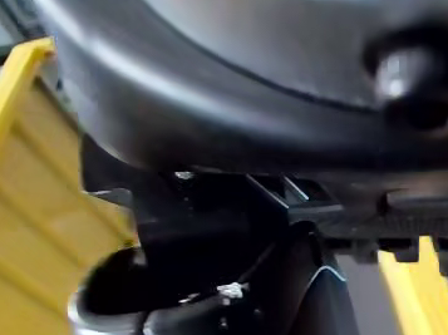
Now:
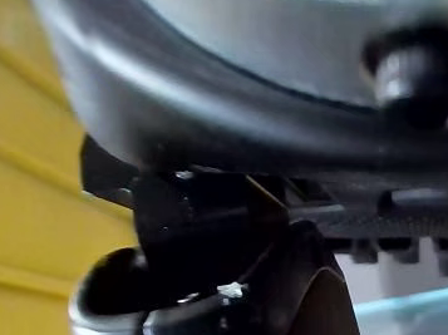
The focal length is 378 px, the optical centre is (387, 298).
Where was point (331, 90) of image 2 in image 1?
moved
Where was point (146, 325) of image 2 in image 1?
on the gripper
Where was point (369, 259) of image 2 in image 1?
on the gripper
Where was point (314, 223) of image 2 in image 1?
on the gripper
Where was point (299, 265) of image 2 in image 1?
on the gripper
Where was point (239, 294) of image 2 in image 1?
on the gripper
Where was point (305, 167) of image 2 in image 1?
on the gripper
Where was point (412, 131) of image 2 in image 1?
on the gripper
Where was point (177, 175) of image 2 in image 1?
on the gripper
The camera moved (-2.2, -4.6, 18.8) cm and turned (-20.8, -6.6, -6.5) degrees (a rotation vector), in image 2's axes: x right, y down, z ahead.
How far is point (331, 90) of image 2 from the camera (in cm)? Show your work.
Same point in image 1: it moved, so can't triangulate
Depth: about 5.3 cm
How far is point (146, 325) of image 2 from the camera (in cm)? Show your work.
Same point in image 1: it moves with the camera, so can't triangulate
Depth: about 5.0 cm
